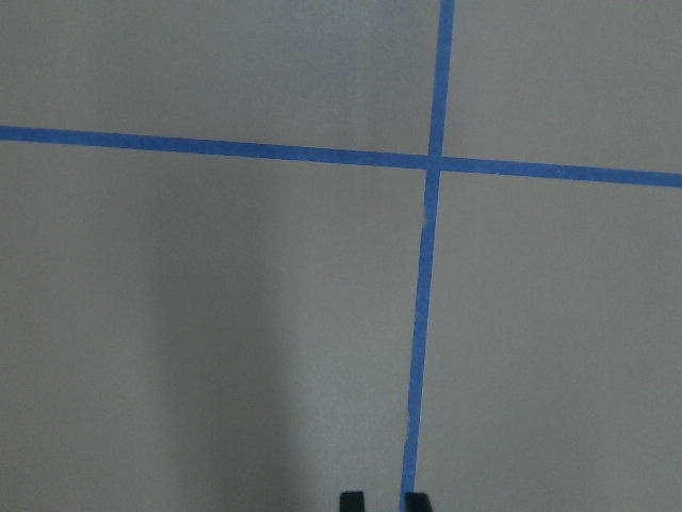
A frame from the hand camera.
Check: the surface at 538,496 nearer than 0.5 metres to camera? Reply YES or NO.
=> YES
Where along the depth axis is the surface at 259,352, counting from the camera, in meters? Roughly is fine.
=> 0.36 metres
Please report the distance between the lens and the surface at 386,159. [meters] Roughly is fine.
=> 0.35 metres
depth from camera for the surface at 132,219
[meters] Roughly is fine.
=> 0.35 metres
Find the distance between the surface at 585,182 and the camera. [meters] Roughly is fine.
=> 0.36 metres
